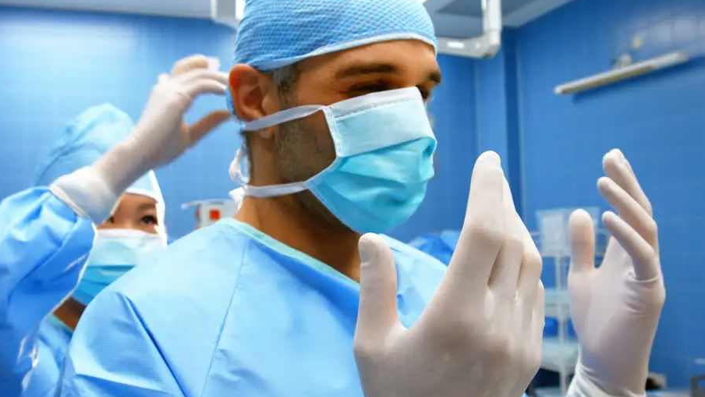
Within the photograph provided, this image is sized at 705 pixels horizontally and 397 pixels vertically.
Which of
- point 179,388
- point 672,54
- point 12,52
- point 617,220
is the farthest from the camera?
point 12,52

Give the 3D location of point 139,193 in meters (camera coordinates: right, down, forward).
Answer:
(-0.62, -0.01, 1.97)

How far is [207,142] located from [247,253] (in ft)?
12.2

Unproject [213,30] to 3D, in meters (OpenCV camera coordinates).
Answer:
(-0.95, -1.15, 4.64)

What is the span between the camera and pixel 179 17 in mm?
4584

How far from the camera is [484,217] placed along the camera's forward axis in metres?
0.63

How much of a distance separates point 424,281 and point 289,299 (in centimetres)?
29

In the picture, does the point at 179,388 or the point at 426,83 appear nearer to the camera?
the point at 179,388

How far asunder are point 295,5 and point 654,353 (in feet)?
11.8

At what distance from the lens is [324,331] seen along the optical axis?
2.93 ft

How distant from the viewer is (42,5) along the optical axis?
169 inches

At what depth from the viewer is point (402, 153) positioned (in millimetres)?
986

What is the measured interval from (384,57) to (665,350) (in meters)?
3.45

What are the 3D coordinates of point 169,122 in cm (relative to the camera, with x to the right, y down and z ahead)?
(-38, -16, 140)

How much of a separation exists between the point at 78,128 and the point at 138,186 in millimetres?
272

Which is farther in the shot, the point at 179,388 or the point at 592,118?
the point at 592,118

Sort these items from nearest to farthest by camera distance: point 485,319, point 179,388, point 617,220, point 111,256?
point 485,319 → point 179,388 → point 617,220 → point 111,256

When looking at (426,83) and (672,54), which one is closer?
(426,83)

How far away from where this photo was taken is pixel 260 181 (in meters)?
1.02

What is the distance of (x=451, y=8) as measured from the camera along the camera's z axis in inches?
176

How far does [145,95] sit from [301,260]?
383cm

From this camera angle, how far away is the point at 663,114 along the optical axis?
12.4ft

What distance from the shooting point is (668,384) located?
3.77 metres
